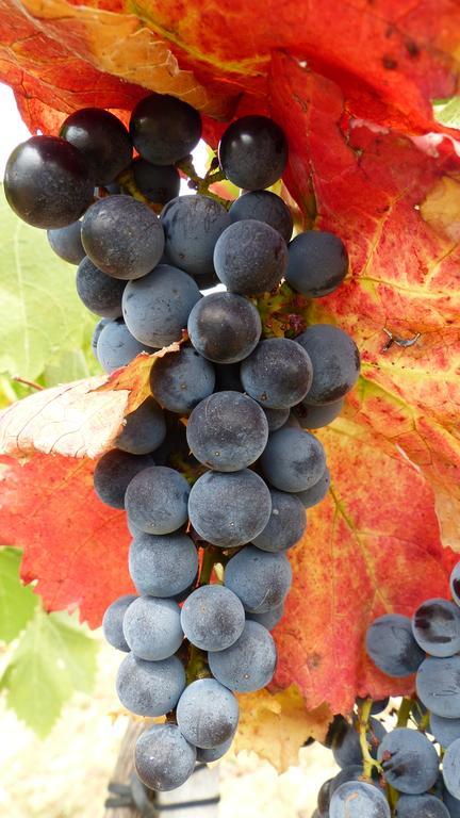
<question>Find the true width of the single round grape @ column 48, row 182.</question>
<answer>0.7 in</answer>
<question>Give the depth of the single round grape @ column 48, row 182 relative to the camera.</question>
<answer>7.9 in</answer>
